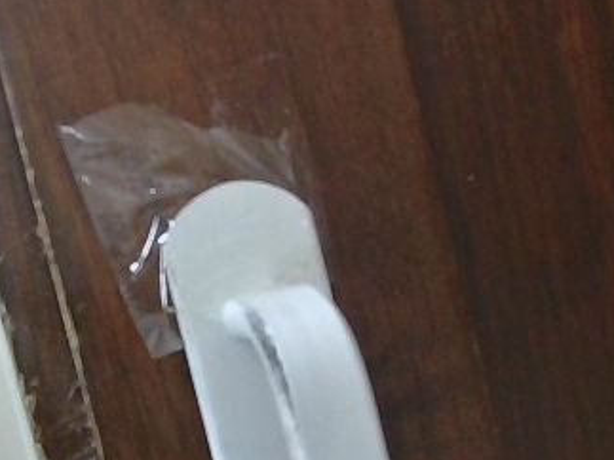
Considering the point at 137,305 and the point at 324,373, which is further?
the point at 137,305

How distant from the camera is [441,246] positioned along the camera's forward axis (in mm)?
208

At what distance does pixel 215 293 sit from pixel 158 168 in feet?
0.124

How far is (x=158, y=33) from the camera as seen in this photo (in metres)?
0.195

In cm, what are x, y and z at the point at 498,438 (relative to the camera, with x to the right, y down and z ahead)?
(4.5, 4.9, 20.8)

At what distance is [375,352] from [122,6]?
0.308 ft

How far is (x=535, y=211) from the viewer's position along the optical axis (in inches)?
8.46

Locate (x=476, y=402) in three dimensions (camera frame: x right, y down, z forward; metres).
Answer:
(0.040, 0.040, 0.207)

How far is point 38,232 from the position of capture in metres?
0.186

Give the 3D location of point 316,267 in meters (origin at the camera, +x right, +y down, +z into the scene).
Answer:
(0.002, 0.007, 0.176)

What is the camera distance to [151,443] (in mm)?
186

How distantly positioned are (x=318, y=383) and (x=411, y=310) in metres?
0.068

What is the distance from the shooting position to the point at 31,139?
0.187 meters

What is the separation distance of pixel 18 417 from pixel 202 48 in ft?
0.293

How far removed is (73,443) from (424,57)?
0.118 metres

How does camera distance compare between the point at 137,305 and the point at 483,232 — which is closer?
the point at 137,305

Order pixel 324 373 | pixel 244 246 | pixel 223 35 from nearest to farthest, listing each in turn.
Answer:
pixel 324 373
pixel 244 246
pixel 223 35

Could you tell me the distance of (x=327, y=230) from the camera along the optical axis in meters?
0.201

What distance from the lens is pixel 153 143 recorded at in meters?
0.192

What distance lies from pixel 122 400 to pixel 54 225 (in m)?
0.039

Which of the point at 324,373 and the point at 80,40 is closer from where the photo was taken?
the point at 324,373

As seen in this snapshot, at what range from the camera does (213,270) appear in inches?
6.64

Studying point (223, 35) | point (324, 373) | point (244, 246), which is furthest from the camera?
point (223, 35)
